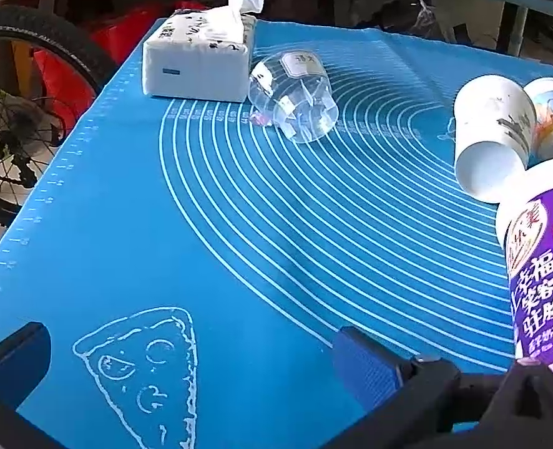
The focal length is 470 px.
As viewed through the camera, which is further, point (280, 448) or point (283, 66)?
point (283, 66)

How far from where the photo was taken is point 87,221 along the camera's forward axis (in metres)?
0.244

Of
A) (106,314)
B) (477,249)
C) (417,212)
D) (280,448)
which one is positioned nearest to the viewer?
(280,448)

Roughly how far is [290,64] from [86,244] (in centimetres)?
18.5

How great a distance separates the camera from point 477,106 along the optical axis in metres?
0.302

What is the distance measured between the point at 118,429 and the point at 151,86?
296 millimetres

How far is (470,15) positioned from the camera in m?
1.321

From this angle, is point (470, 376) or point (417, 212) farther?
point (417, 212)

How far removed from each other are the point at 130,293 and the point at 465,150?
0.729 feet

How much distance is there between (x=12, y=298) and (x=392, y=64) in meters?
0.468

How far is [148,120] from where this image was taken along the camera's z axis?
34.6cm

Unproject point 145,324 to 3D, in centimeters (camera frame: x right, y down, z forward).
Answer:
(-5.6, 4.4, 19.4)

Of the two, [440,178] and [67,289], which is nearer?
[67,289]

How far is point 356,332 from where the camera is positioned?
0.141m

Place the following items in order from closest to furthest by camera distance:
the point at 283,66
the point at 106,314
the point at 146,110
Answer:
the point at 106,314 < the point at 283,66 < the point at 146,110

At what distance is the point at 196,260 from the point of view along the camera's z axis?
0.230m

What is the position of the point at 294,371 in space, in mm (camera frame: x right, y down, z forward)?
(9, 60, 184)

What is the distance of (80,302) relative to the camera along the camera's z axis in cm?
19.9

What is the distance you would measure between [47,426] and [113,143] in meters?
0.217

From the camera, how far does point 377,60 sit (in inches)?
20.21

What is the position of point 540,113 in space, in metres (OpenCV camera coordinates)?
(0.225, -0.089, 0.338)

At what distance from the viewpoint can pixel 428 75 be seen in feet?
1.639

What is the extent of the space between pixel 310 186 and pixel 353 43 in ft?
1.132
